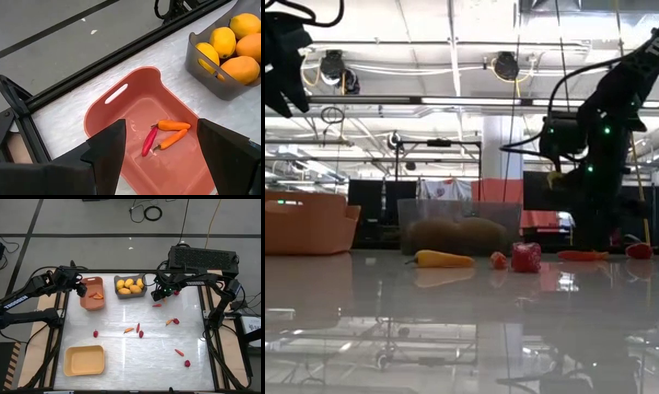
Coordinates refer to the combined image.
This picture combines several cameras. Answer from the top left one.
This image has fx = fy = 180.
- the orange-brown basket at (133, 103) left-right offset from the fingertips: Left: 3.4 centimeters.
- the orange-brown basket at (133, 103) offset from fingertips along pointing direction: 21.3 centimeters.
